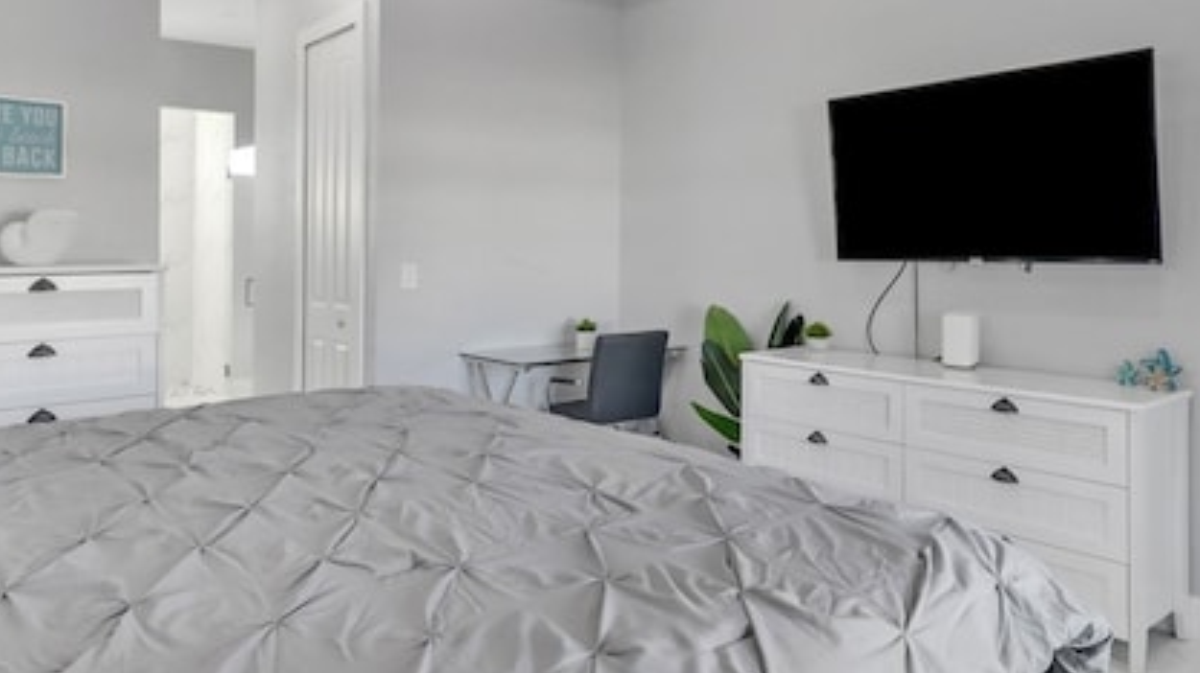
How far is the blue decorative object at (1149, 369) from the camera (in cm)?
288.3
